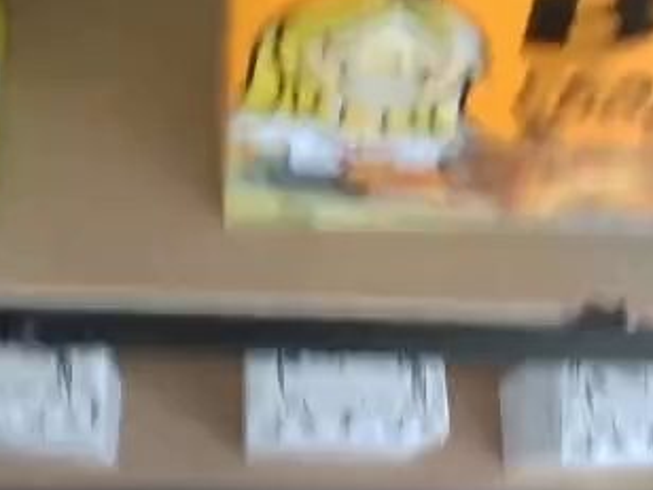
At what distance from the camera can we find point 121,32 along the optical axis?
0.313 m

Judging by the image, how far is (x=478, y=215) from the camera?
290 mm

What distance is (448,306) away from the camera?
0.306 metres

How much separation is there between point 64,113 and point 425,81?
0.410 ft

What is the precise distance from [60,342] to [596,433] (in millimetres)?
503

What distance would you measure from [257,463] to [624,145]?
0.719m

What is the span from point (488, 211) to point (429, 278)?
29 mm

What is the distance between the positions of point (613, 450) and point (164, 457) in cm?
33.3

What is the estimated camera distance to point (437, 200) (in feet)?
0.905

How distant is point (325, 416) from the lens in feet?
2.496

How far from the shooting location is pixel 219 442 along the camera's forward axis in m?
0.927

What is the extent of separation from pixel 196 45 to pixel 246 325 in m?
0.068

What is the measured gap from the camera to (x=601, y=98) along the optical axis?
0.213m

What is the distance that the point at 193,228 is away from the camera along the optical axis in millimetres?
305

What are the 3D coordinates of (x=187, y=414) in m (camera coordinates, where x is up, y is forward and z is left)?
(-0.123, 0.930, 0.101)

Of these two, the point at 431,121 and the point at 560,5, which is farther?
the point at 431,121

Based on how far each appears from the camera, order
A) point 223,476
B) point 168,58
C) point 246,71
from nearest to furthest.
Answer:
point 246,71 → point 168,58 → point 223,476

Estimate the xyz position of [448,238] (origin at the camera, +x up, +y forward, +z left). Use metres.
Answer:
(0.002, 0.309, -0.029)

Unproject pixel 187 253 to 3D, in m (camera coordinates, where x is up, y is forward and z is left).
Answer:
(-0.002, 0.303, 0.033)

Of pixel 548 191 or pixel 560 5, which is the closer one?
pixel 560 5

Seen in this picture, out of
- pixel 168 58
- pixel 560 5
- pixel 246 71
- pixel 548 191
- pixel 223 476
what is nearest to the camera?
pixel 560 5

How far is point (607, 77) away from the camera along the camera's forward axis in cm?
20.5
